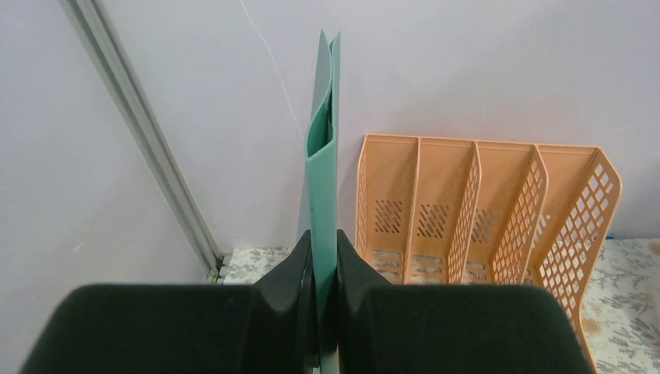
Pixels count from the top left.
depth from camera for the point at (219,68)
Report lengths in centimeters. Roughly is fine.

Around 45 centimeters.

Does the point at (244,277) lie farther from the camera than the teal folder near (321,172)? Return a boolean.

True

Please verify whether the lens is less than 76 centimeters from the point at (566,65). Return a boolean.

True

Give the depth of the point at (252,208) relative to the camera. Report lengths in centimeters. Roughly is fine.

Around 63 centimeters.

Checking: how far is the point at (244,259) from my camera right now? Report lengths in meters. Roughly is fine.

Around 0.70 meters.

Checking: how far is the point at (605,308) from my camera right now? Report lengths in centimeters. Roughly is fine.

Around 56 centimeters.

